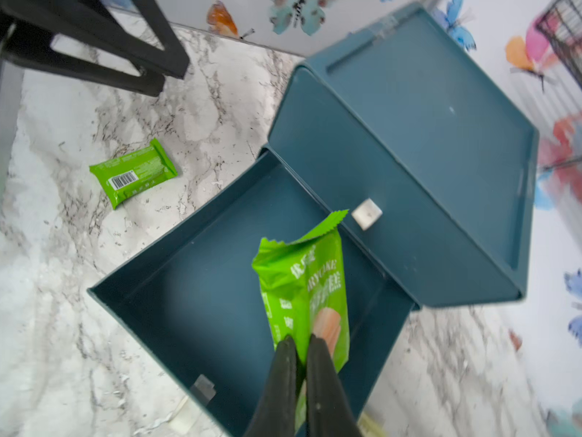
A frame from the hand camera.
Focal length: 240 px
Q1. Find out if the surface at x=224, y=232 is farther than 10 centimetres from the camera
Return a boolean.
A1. true

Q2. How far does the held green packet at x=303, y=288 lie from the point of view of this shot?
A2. around 8.7 centimetres

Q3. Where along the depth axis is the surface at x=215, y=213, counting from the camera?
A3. around 22.9 centimetres

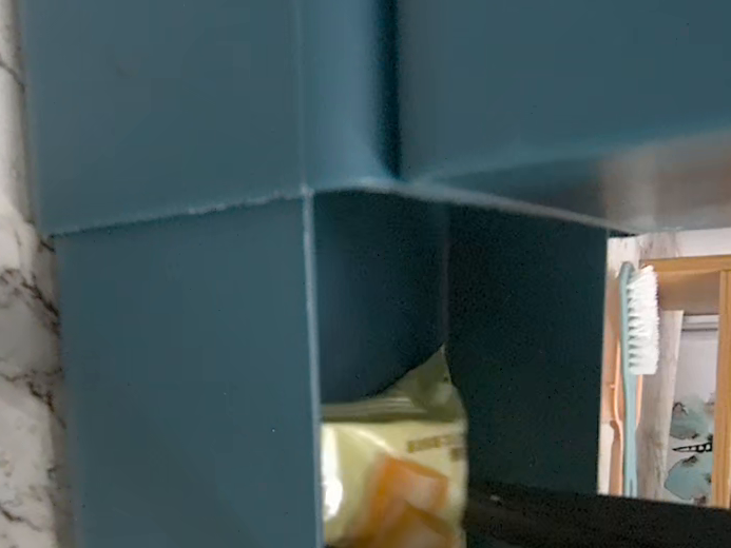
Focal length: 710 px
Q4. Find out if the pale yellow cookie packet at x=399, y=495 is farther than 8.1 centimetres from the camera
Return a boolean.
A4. true

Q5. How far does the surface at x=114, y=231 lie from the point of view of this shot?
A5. around 11.4 centimetres

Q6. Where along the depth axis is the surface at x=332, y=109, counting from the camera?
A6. around 9.2 centimetres

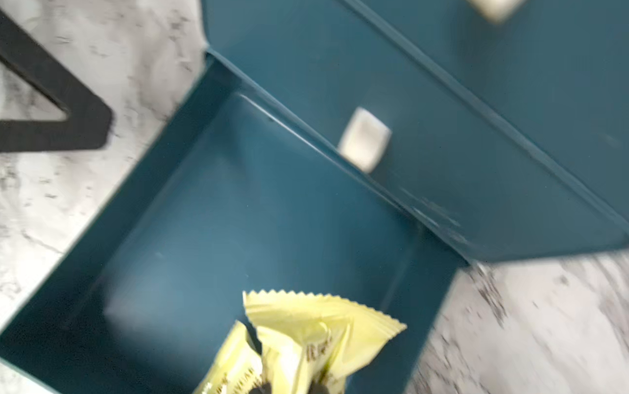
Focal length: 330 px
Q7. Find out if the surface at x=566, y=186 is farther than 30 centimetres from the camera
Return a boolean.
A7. false

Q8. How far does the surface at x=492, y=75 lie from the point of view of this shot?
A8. around 10.4 centimetres

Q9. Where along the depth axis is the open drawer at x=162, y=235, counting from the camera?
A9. around 21.4 centimetres

